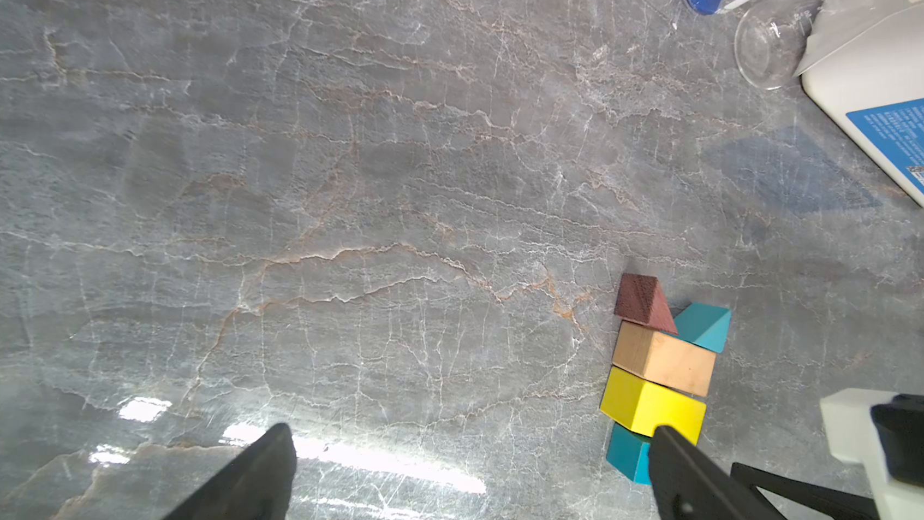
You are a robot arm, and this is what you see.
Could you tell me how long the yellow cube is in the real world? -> Somewhere around 6 cm.
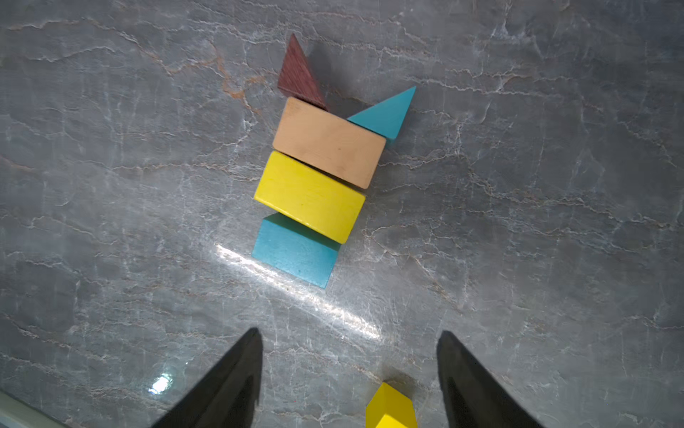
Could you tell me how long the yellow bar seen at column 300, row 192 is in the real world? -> Somewhere around 6 cm.
